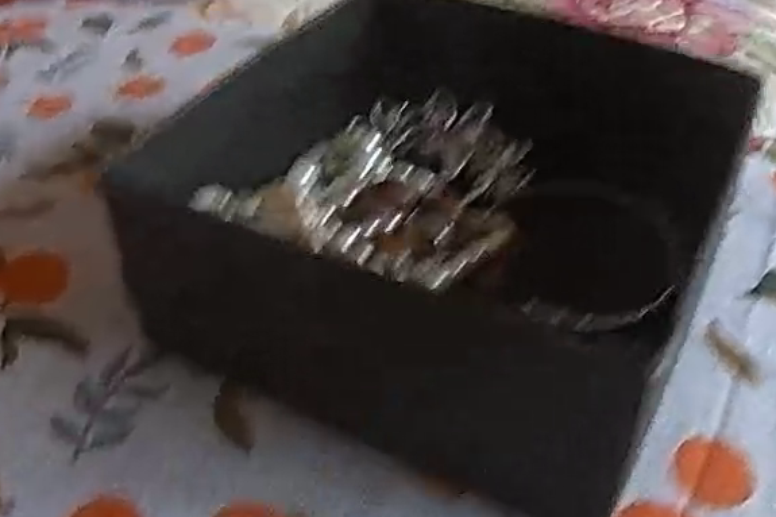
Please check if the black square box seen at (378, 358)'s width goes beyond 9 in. No.
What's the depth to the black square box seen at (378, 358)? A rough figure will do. Approximately 16 cm.
